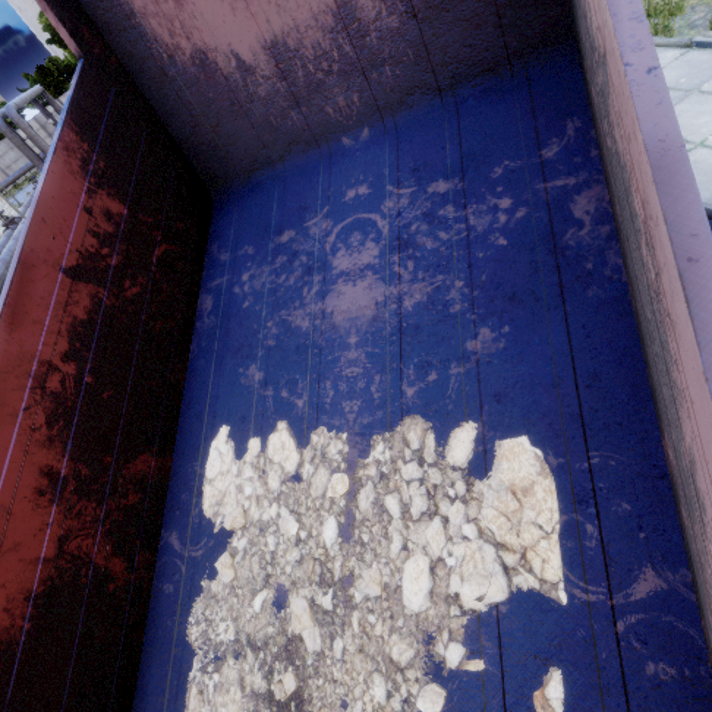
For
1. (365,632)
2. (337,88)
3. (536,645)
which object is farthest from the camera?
(337,88)

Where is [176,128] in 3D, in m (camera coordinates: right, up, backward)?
(-1.49, 1.89, -3.71)

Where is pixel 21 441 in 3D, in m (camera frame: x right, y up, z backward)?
(-1.85, -0.47, -2.48)

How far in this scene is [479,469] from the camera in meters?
2.38

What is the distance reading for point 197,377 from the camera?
3.53m

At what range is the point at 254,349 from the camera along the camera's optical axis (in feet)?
11.0

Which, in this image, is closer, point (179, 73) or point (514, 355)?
point (514, 355)

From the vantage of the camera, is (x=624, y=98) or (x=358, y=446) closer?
(x=624, y=98)

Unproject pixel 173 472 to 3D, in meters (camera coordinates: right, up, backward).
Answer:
(-1.33, -0.84, -3.34)

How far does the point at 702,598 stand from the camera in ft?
5.45

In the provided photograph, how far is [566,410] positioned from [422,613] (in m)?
1.15

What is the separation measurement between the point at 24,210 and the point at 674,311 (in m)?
30.3

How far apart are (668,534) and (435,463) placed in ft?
3.16

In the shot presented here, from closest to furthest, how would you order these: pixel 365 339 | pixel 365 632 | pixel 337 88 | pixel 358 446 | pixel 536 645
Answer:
pixel 536 645, pixel 365 632, pixel 358 446, pixel 365 339, pixel 337 88

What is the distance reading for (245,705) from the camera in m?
2.53

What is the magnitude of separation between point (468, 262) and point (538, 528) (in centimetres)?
143

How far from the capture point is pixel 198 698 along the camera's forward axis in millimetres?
2641

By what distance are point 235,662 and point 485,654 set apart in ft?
4.65

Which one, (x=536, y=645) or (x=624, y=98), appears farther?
(x=536, y=645)

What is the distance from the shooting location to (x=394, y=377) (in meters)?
2.74

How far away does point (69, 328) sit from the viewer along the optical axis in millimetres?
2794

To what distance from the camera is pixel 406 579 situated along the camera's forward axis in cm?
235

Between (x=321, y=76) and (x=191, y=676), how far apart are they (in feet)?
12.8
